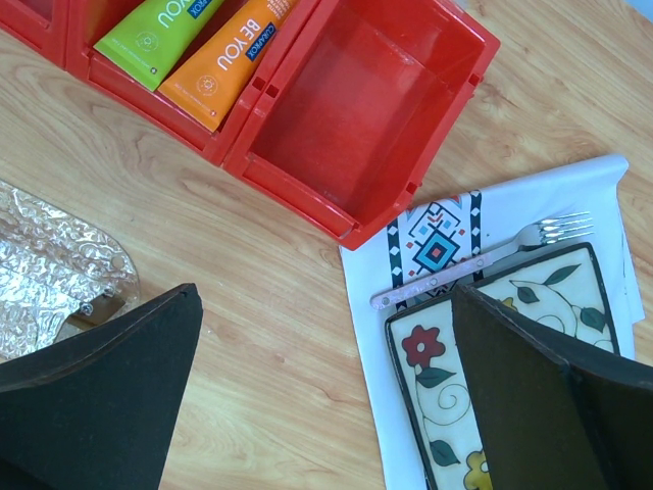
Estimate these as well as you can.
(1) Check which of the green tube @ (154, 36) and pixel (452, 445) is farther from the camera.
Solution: pixel (452, 445)
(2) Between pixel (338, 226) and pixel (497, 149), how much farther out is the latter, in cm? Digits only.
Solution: 6.0
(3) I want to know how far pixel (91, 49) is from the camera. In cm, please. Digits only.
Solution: 28.3
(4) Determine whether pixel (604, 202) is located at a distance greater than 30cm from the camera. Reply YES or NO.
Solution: YES
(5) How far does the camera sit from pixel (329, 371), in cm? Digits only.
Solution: 38.3
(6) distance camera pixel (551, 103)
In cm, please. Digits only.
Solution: 40.4
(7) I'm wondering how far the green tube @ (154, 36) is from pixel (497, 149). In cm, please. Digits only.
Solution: 29.5
